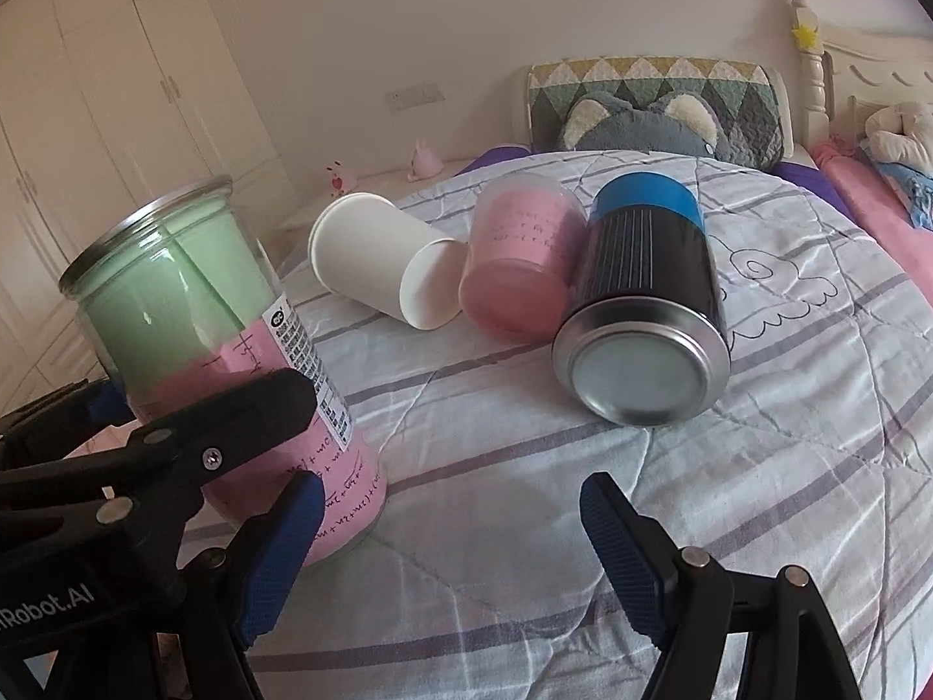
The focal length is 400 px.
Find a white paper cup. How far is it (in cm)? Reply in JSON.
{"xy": [377, 256], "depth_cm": 20.9}
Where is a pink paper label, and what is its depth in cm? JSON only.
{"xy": [329, 449], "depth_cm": 12.0}
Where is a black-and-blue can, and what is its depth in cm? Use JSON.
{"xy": [639, 346], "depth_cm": 11.4}
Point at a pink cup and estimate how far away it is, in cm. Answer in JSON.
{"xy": [528, 235], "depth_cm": 17.2}
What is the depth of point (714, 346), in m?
0.105
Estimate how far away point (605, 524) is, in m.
0.092
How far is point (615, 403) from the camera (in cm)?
13.7
